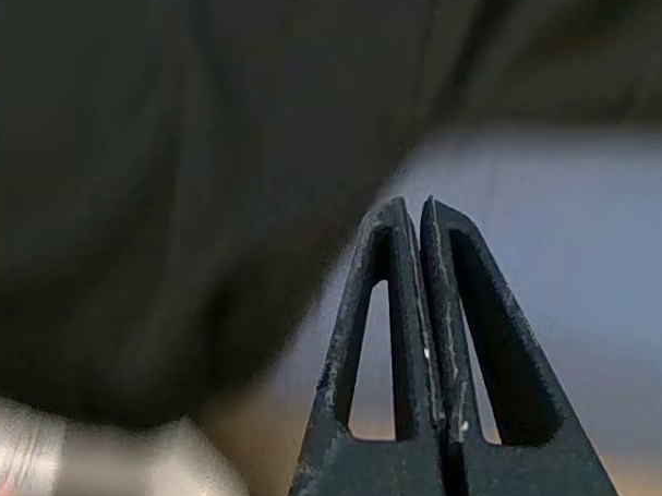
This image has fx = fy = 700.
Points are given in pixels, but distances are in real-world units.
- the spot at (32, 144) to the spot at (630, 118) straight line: 27.6 centimetres.
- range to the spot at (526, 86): 30.3 centimetres.
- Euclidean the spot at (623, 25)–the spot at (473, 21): 6.5 centimetres.
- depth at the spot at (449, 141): 30.9 centimetres.
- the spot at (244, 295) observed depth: 32.3 centimetres.
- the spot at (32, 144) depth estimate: 33.9 centimetres.
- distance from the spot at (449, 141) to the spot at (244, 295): 11.6 centimetres.
